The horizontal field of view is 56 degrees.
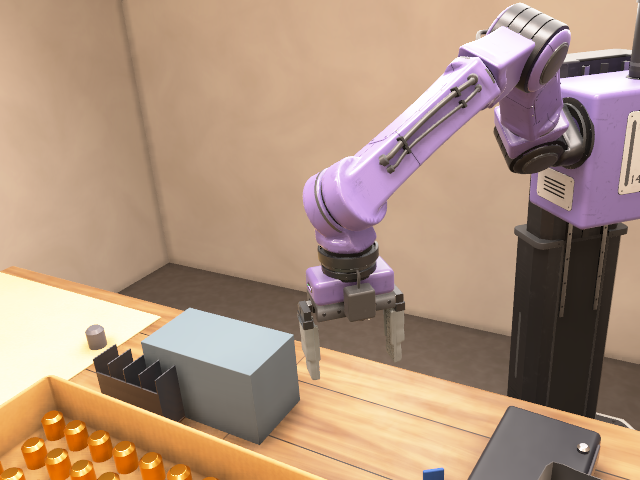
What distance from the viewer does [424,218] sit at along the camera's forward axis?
2.464m

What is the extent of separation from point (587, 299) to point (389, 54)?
4.139 feet

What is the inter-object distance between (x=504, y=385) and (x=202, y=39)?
6.266 ft

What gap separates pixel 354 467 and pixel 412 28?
5.708 ft

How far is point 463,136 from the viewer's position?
2.253 meters

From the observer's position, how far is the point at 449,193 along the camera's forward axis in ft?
7.767

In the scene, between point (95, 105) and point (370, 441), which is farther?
point (95, 105)

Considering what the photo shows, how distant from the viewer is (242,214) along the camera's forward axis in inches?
116.34

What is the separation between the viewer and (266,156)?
9.014 feet

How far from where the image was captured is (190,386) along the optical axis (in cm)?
96.1

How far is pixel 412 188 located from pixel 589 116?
1.432 meters

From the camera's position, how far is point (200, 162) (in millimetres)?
2964

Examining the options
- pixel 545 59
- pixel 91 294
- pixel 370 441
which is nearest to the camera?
pixel 545 59

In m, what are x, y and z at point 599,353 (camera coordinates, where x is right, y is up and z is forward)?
(0.682, -0.277, 1.477)

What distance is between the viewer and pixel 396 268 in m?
2.624

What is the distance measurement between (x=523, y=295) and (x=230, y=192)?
5.962ft

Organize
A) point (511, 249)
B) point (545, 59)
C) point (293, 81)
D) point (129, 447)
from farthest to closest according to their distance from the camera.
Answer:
point (293, 81)
point (511, 249)
point (129, 447)
point (545, 59)

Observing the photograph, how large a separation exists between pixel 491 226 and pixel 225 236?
135.8 centimetres

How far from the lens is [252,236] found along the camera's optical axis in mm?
2977

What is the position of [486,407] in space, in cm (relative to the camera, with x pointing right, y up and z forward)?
(26.8, -27.0, 97.5)

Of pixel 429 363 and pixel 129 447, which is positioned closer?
pixel 129 447

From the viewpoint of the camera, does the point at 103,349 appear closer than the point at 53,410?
No

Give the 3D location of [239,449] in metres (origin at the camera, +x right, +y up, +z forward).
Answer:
(-0.105, -0.272, 0.787)
